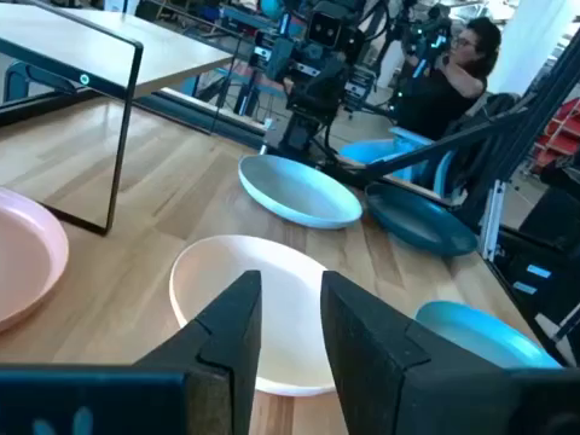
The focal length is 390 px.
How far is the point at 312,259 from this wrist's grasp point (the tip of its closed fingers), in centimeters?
32.4

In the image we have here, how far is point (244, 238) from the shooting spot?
16.59 inches

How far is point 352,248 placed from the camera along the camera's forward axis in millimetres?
541

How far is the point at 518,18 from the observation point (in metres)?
3.63

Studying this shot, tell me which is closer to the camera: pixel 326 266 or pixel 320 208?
pixel 326 266

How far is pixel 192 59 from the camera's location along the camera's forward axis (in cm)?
48.9

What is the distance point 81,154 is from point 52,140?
0.04m

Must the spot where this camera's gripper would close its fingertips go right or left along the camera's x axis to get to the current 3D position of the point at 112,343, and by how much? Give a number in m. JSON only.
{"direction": "left", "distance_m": 0.128}

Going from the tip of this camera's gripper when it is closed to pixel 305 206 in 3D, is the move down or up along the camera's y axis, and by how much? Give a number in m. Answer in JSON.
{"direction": "up", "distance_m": 0.037}

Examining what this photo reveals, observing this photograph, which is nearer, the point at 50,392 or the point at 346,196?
the point at 50,392

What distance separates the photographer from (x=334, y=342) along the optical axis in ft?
0.31

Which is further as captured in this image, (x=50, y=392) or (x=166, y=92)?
(x=166, y=92)

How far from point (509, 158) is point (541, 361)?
0.40 metres

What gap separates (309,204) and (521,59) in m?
3.96

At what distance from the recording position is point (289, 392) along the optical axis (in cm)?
27.8

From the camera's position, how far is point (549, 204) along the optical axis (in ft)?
7.14

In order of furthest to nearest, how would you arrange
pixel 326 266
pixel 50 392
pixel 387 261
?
pixel 387 261 → pixel 326 266 → pixel 50 392

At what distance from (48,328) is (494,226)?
709mm

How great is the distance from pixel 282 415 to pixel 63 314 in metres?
0.17

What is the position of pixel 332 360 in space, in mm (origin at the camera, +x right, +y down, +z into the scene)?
(10, 34, 94)

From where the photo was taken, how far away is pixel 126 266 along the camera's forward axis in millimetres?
340

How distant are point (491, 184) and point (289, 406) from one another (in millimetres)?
635

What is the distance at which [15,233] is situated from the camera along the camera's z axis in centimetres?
31.8

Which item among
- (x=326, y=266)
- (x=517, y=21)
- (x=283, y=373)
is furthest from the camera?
(x=517, y=21)

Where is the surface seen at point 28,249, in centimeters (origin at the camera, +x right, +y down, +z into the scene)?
(-21.9, 2.7, 30.9)

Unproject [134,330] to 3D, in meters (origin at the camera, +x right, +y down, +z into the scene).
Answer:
(-0.117, 0.085, 0.285)

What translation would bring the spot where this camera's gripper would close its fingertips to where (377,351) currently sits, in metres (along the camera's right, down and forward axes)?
(0.014, 0.003, -0.040)
